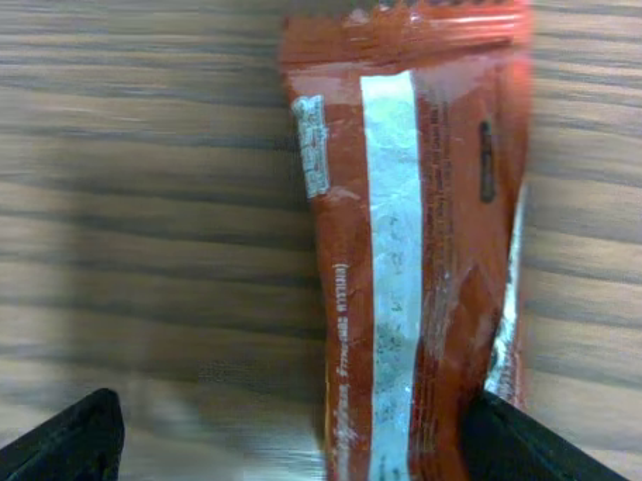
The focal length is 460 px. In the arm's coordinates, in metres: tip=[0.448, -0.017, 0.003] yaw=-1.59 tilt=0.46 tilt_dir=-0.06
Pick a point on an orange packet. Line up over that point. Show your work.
Orange packet: pixel (416, 267)
Spot straight below the gripper: (286, 399)
Offset right in the picture ≈ 0.026 m
Offset up in the picture ≈ 0.032 m
Picture right, in the arm's axes = (cos(yaw), sin(yaw)) = (cos(-1.59), sin(-1.59)) = (-0.019, -1.000)
Picture up, in the arm's axes = (-sin(yaw), cos(yaw)) = (1.000, -0.019)
Move = offset right × picture right + offset up × picture up = 0.026 × (-0.019, -1.000) + 0.032 × (1.000, -0.019) = (0.032, -0.027) m
New position = tip + move = (0.448, -0.017) + (0.032, -0.027) = (0.480, -0.044) m
Length of the move = √(0.032² + (-0.027)²) = 0.042 m
Lined up already (within 0.02 m)? 0.042 ≥ 0.02, so no
